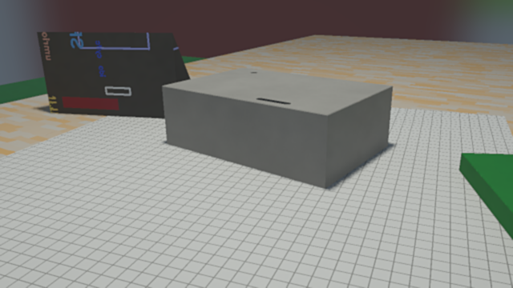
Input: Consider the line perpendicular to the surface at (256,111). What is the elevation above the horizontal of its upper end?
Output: 0 degrees.
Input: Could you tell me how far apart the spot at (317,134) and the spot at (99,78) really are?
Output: 28.7cm.
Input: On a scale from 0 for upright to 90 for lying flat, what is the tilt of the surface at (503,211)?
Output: 0 degrees.
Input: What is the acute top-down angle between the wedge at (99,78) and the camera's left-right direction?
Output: 13 degrees.
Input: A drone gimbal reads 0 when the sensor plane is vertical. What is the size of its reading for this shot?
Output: 19 degrees.
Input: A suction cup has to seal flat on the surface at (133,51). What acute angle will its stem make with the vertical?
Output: 90 degrees.
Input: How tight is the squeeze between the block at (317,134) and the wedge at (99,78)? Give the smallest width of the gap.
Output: 5.0cm.
